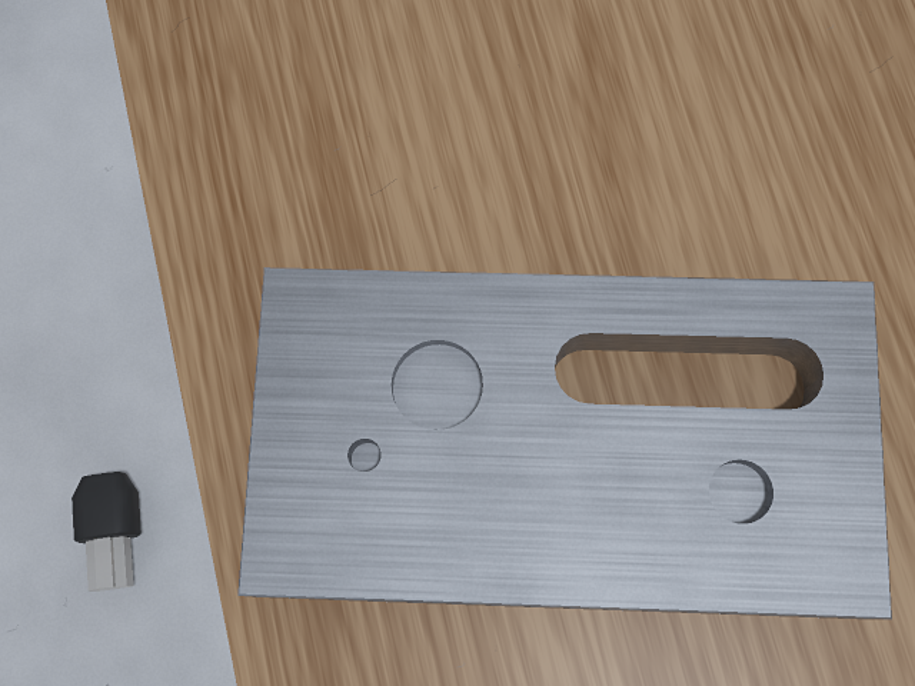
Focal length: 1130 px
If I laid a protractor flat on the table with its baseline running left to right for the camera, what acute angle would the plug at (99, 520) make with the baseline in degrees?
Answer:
82 degrees
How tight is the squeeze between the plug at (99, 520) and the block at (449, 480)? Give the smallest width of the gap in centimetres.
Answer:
3.5 cm
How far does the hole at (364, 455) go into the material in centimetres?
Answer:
0.9 cm
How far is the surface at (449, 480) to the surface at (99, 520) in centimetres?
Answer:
10.6 cm
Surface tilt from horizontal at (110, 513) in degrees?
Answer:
4 degrees
